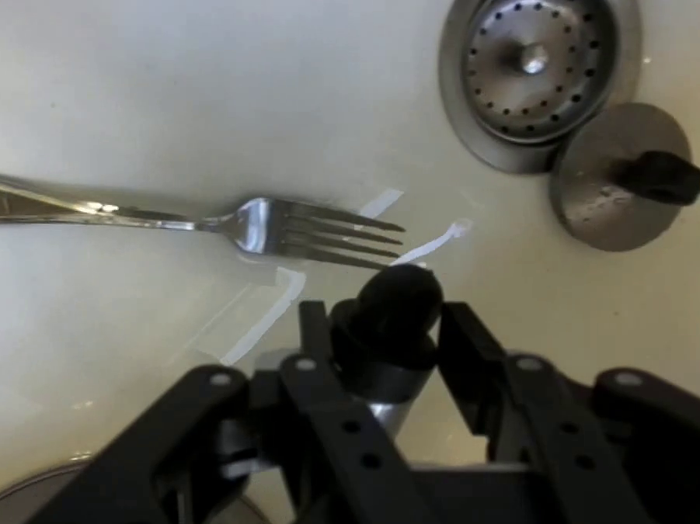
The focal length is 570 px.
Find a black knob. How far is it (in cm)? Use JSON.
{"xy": [665, 178], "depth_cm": 25.6}
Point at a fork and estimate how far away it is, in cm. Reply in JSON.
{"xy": [126, 217], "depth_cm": 24.4}
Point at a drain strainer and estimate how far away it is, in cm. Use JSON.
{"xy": [534, 71], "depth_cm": 27.8}
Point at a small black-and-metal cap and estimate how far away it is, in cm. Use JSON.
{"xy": [386, 358], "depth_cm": 16.0}
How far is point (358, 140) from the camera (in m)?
0.262
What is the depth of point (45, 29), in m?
0.218
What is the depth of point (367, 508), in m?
0.076
